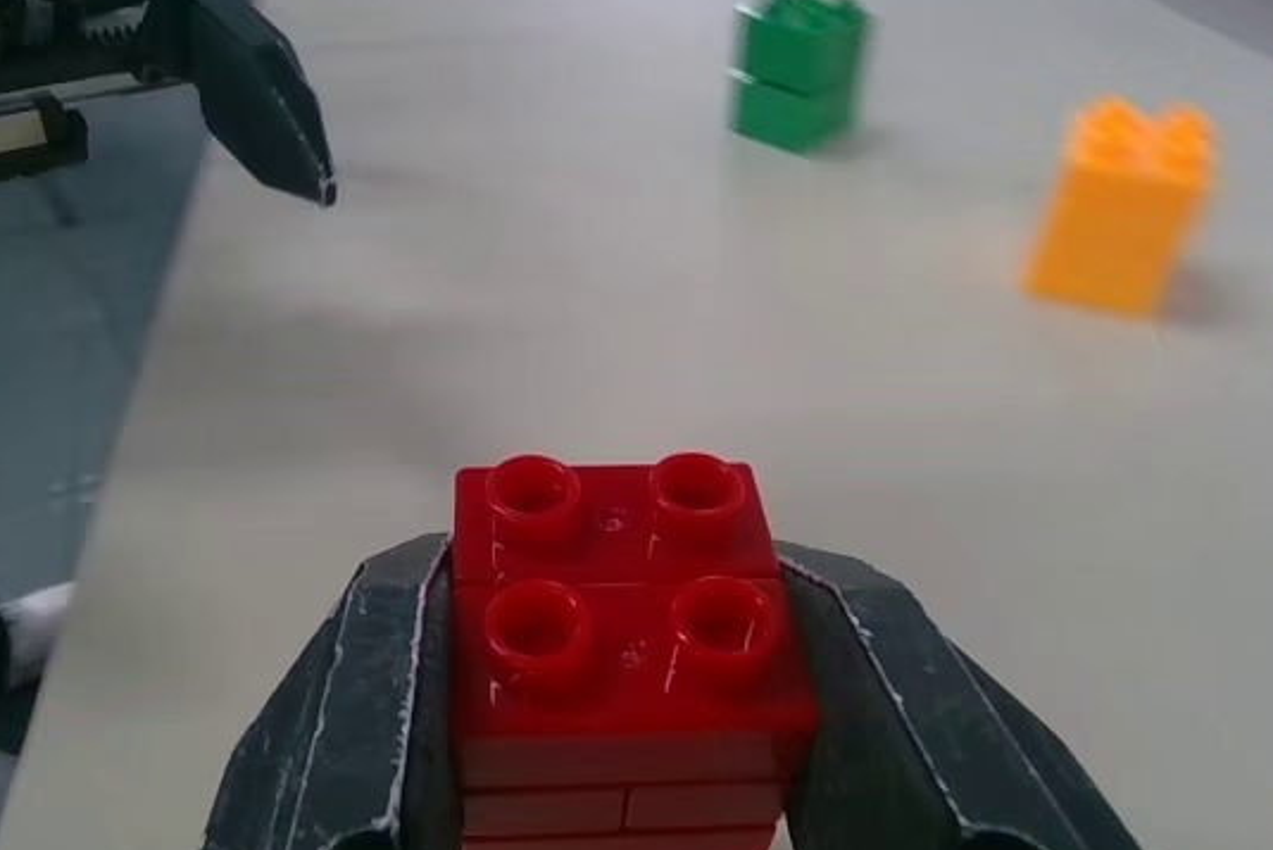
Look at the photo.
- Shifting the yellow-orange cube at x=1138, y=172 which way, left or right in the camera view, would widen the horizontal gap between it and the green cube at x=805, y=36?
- Right.
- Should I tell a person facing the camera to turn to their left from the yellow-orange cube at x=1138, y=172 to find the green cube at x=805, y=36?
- No.
